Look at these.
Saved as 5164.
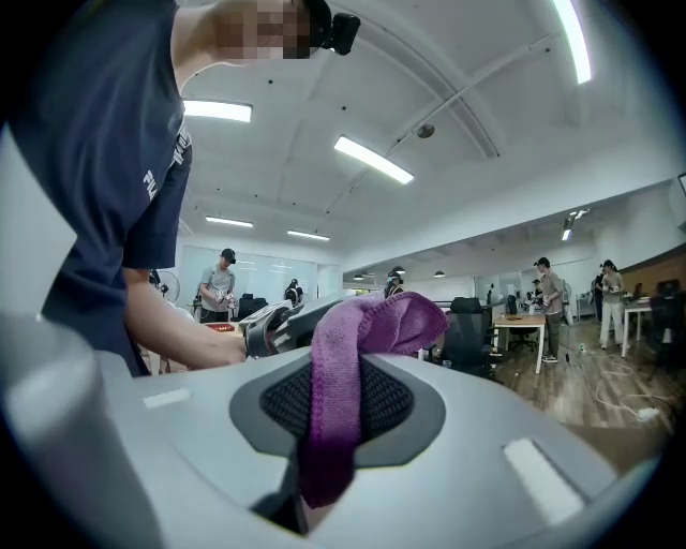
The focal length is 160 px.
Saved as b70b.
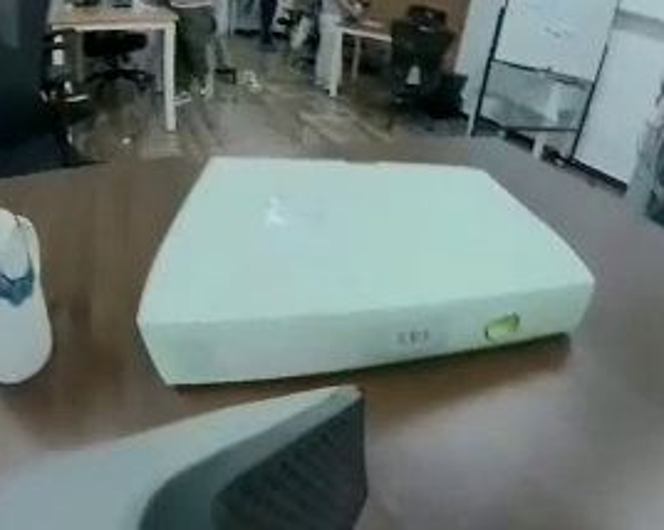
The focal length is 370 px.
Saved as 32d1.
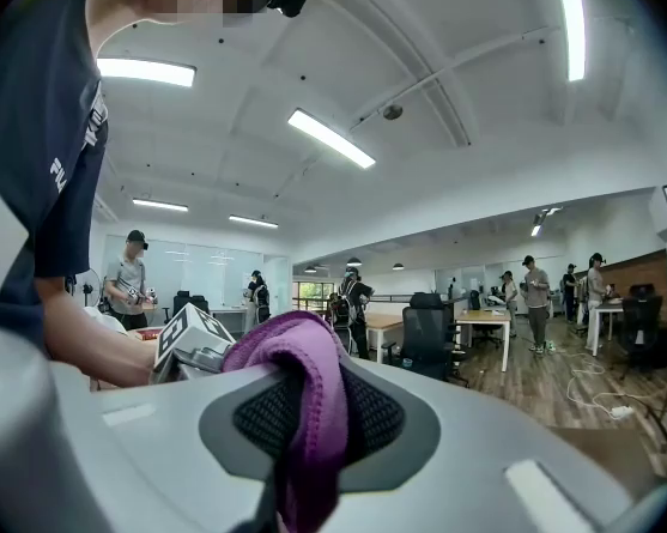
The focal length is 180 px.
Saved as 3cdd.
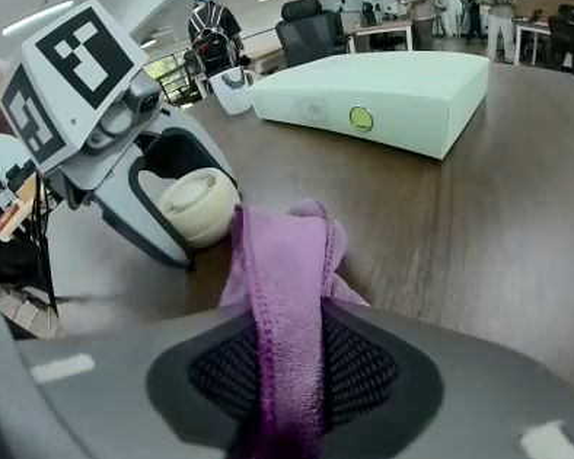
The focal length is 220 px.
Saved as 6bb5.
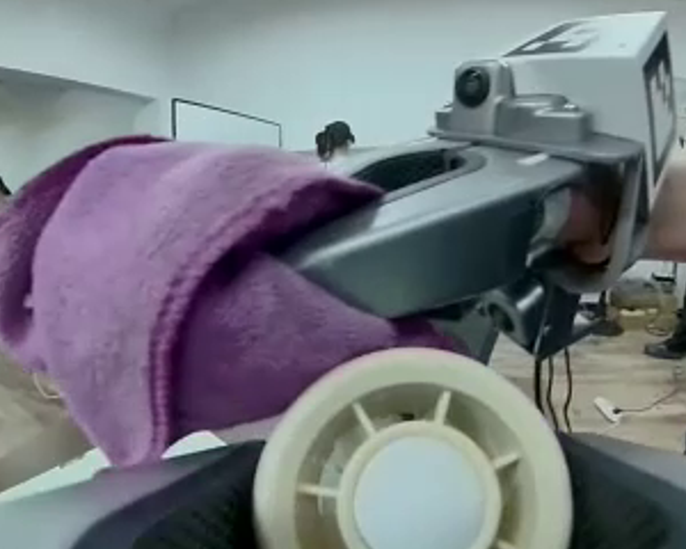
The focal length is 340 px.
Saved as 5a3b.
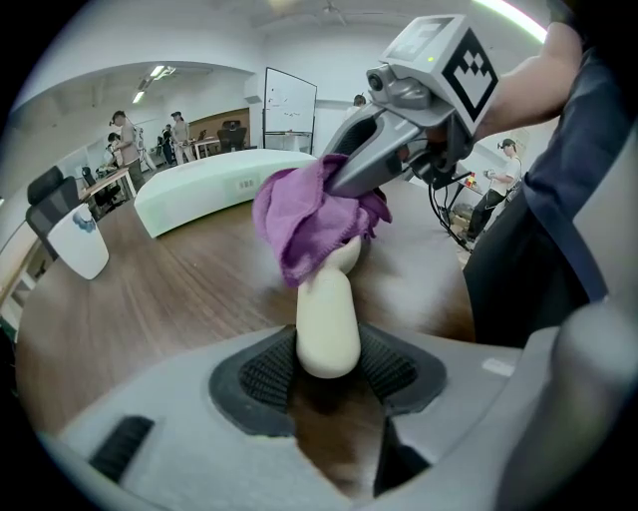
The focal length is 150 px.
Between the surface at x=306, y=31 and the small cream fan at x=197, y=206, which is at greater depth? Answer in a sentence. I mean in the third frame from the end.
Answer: That's the surface at x=306, y=31.
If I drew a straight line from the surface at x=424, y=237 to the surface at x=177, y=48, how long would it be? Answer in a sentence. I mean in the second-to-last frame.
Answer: It's about 4.21 m.
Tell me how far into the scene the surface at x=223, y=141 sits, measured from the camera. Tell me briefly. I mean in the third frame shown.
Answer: Close to 2.55 m.
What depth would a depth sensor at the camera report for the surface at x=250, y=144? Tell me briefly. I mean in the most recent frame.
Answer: Roughly 2.92 m from the viewpoint.
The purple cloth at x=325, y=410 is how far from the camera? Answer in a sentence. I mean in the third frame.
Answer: It's about 0.08 m away.
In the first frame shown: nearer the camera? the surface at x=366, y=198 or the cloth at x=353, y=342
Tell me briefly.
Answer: The cloth at x=353, y=342.
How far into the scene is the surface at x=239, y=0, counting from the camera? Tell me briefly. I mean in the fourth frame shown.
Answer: About 3.34 m from the camera.
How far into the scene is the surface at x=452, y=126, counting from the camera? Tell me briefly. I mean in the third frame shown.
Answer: 1.97 m or so.
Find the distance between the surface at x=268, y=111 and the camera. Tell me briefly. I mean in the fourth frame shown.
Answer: Depth: 0.33 m.
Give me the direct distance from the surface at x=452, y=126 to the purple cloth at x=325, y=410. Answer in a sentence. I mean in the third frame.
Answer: It comes to 3.31 m.
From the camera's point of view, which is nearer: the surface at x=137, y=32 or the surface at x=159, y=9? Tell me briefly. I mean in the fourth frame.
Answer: The surface at x=159, y=9, I think.
